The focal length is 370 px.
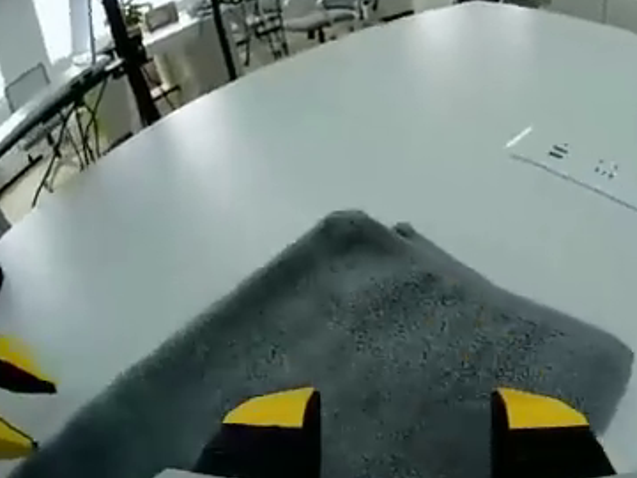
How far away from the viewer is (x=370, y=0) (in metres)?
3.004

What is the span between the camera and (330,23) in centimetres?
253.0

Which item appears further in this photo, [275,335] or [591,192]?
[591,192]

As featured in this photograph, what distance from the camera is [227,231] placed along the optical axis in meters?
0.277

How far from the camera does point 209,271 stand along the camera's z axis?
251mm

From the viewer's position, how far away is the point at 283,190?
0.975ft

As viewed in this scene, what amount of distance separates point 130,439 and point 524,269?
230 millimetres

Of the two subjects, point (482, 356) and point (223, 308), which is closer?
point (482, 356)

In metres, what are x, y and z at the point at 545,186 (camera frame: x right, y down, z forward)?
(0.158, -0.037, 0.227)

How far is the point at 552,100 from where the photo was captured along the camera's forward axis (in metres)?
0.313

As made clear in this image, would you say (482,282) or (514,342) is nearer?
(514,342)

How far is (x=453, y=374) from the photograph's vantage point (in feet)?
0.459

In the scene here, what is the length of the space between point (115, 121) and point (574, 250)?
259.3cm

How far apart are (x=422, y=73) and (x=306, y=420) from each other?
0.430 meters

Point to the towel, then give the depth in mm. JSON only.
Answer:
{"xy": [393, 346], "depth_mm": 158}

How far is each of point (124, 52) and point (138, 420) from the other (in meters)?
0.689

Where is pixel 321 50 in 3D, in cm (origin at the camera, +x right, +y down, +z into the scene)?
(-0.7, -32.0, 58.4)

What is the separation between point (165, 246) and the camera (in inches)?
11.25
